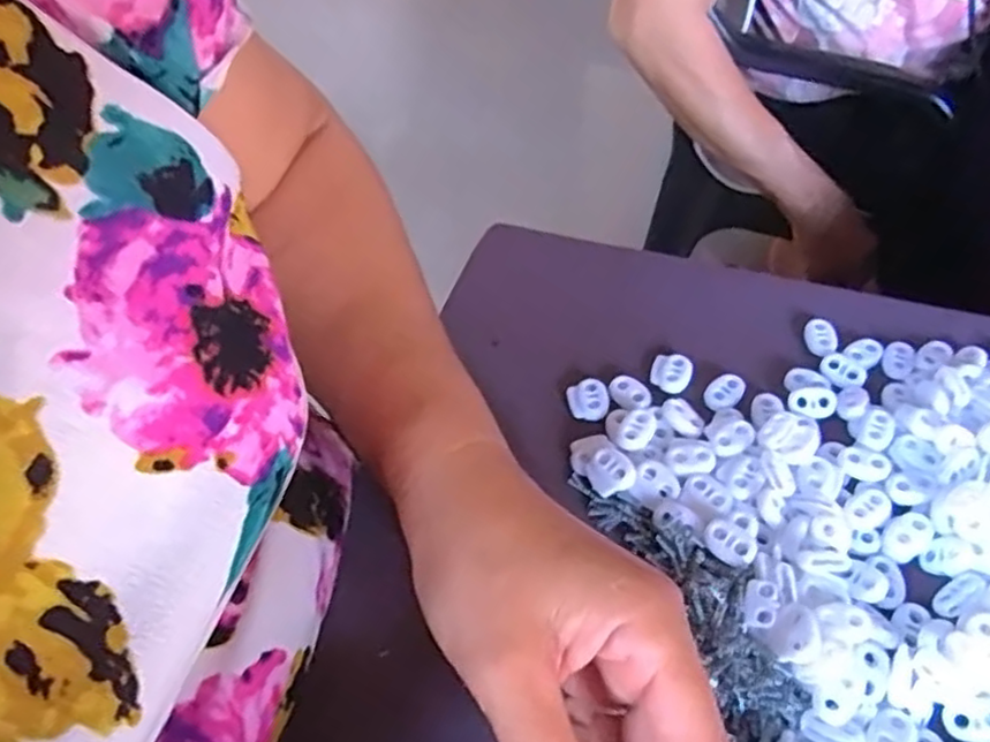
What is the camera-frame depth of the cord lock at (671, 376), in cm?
36.9
